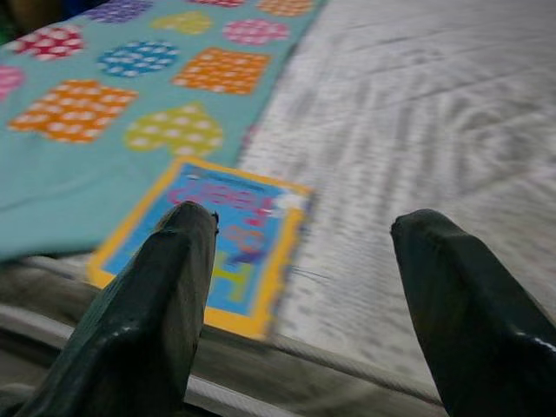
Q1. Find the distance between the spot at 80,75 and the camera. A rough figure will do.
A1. Maybe 54 centimeters.

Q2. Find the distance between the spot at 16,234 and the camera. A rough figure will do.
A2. Maybe 32 centimeters.

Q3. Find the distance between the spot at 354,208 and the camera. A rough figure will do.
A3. Maybe 37 centimeters.

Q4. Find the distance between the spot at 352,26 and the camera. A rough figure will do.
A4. Maybe 71 centimeters.

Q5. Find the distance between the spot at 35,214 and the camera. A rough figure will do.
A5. Maybe 34 centimeters.

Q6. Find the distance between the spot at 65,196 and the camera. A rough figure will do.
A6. Maybe 36 centimeters.

